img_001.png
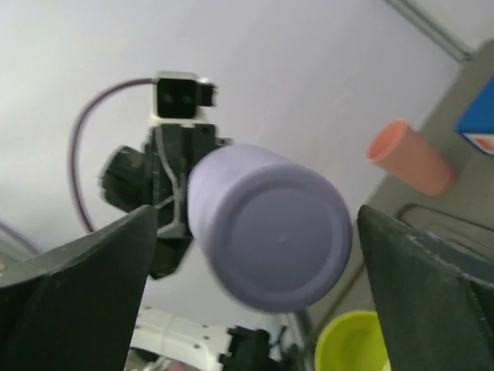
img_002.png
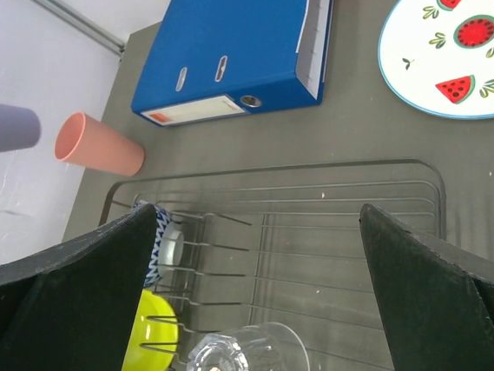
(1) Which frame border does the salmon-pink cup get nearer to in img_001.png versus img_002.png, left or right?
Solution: right
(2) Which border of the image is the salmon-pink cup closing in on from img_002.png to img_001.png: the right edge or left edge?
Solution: right edge
